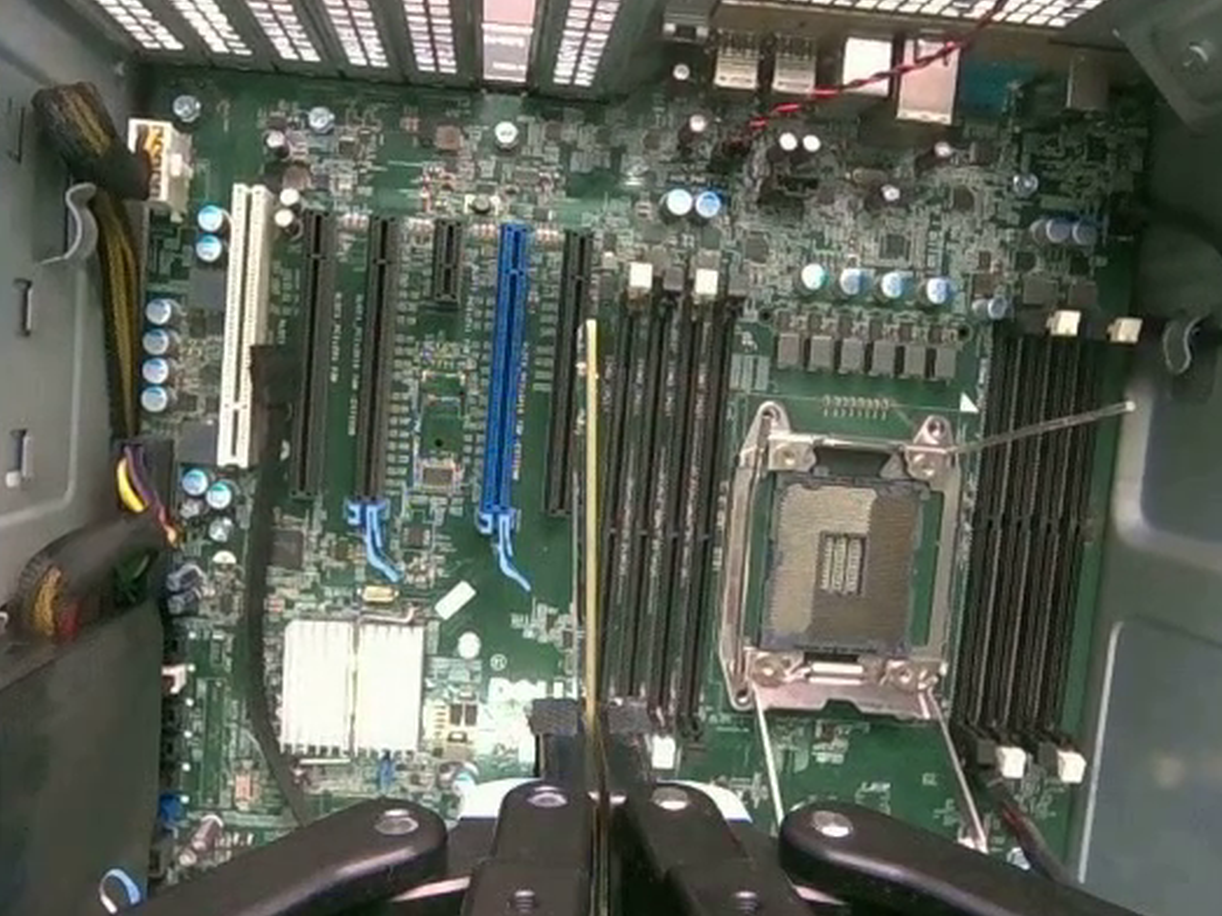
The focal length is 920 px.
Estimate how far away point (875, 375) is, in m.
0.298
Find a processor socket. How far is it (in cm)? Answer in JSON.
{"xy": [837, 566], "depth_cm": 30.3}
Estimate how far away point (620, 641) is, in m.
0.301
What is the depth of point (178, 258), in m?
0.289
